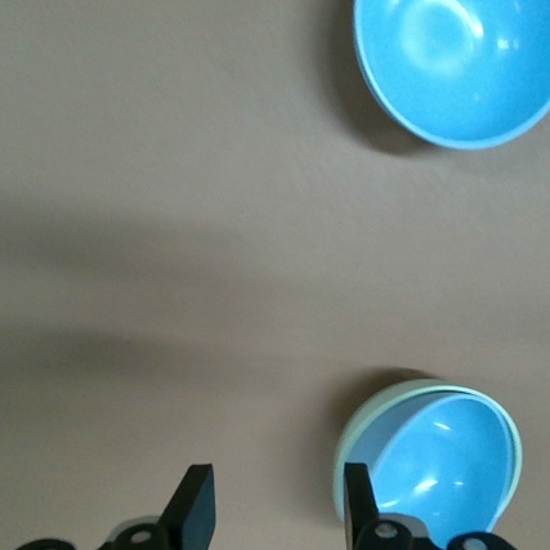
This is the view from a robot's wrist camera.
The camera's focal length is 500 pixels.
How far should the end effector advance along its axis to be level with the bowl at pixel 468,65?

around 17.2 cm

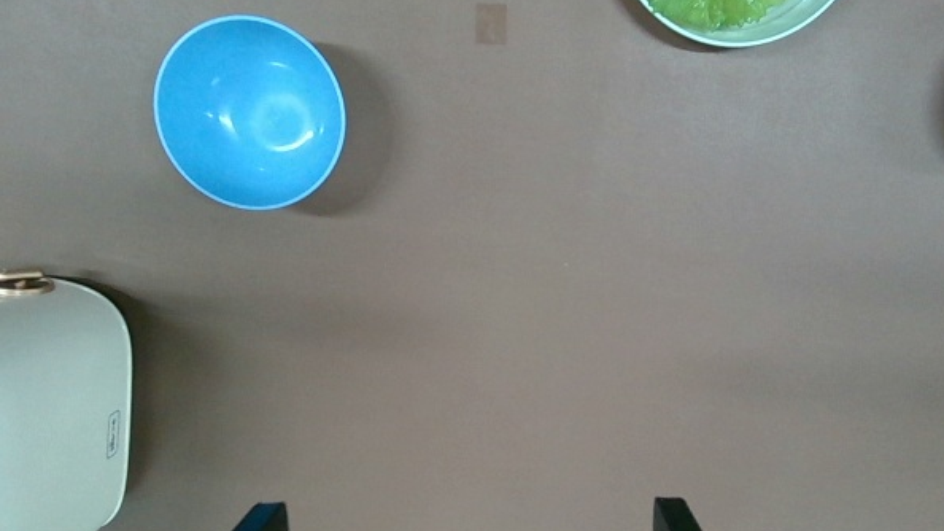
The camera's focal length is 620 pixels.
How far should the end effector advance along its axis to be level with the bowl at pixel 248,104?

around 32.9 cm

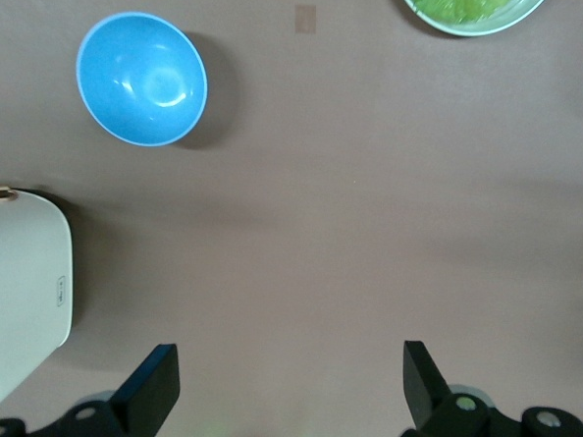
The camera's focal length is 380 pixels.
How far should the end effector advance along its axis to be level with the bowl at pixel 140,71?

around 29.0 cm

